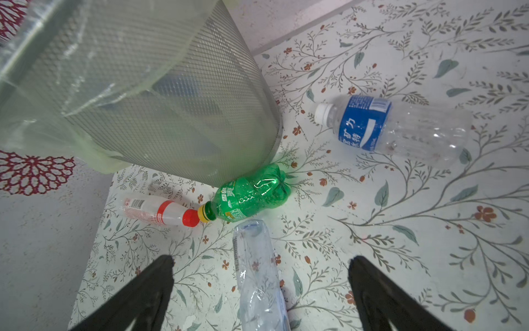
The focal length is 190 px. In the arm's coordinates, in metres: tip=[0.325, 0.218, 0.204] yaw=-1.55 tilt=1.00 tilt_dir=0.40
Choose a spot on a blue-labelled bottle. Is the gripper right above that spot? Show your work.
Blue-labelled bottle: pixel (421, 132)
Spot straight below the gripper: (335, 261)
Gap right in the image ≈ 0.115 m
Gap up in the image ≈ 0.116 m
Image right, in the arm's axes = (cos(yaw), sin(yaw)) = (cos(-1.55), sin(-1.55)) = (0.021, -1.000)
Image up, in the arm's axes = (-sin(yaw), cos(yaw)) = (1.000, 0.021)
Move = gap right × image right + gap up × image up = 0.115 × (0.021, -1.000) + 0.116 × (1.000, 0.021) = (0.118, -0.113) m
Goal = tip + move = (0.325, 0.218) + (0.118, -0.113) = (0.443, 0.105) m
Distance to move = √(0.118² + (-0.113)²) = 0.163 m
Lined up (within 0.02 m)? 0.163 ≥ 0.02, so no
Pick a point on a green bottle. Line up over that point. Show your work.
Green bottle: pixel (256, 192)
Spot straight below the gripper: (335, 261)
Gap right in the image ≈ -0.089 m
Gap up in the image ≈ 0.084 m
Image right, in the arm's axes = (cos(yaw), sin(yaw)) = (cos(-1.55), sin(-1.55)) = (0.021, -1.000)
Image up, in the arm's axes = (-sin(yaw), cos(yaw)) = (1.000, 0.021)
Move = gap right × image right + gap up × image up = -0.089 × (0.021, -1.000) + 0.084 × (1.000, 0.021) = (0.082, 0.091) m
Goal = tip + move = (0.325, 0.218) + (0.082, 0.091) = (0.407, 0.309) m
Distance to move = √(0.082² + 0.091²) = 0.122 m
Lined up already (within 0.02 m)? 0.122 ≥ 0.02, so no
